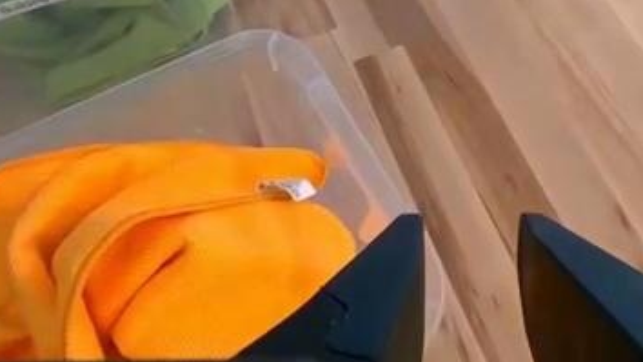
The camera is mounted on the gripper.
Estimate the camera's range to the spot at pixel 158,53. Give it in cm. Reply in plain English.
The camera is 49.8 centimetres from the spot at pixel 158,53.

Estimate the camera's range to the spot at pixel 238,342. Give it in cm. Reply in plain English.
The camera is 27.7 centimetres from the spot at pixel 238,342.

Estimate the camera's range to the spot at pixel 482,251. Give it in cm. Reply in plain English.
The camera is 39.6 centimetres from the spot at pixel 482,251.

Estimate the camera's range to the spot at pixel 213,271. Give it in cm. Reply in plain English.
The camera is 27.6 centimetres from the spot at pixel 213,271.

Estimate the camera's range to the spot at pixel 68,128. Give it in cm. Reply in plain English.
The camera is 32.6 centimetres from the spot at pixel 68,128.

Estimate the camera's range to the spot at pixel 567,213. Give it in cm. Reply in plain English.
The camera is 39.5 centimetres from the spot at pixel 567,213.

